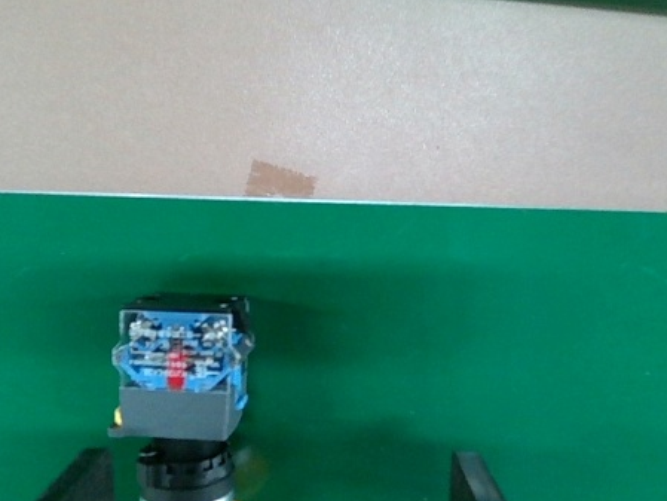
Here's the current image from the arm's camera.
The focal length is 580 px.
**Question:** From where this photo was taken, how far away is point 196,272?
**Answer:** The distance between the lens and point 196,272 is 18.5 cm.

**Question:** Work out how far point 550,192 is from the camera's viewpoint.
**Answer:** The camera is separated from point 550,192 by 24.9 cm.

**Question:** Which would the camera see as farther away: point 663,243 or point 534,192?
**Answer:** Comparing point 534,192 and point 663,243, the more distant object is point 534,192.

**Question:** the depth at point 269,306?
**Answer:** The scene depth at point 269,306 is 18.5 cm.

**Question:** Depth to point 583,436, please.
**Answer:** The range from the camera to point 583,436 is 18.6 cm.

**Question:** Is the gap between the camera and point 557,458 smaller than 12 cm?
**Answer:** no

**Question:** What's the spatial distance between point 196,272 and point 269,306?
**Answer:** The real-world distance between point 196,272 and point 269,306 is approximately 2.6 cm.

